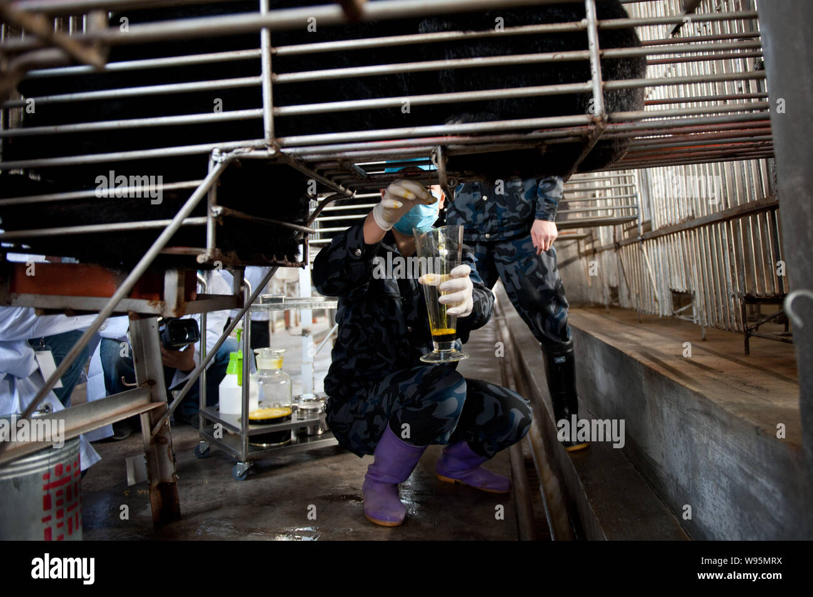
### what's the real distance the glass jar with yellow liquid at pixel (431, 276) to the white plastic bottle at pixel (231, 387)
Approximately 1.21 meters.

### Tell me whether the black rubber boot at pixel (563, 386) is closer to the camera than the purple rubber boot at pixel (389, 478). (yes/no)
No.

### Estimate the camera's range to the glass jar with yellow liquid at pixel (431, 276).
Approximately 1.34 meters.

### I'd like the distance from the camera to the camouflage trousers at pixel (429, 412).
Approximately 1.51 meters.

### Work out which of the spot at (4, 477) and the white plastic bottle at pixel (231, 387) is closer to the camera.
The spot at (4, 477).

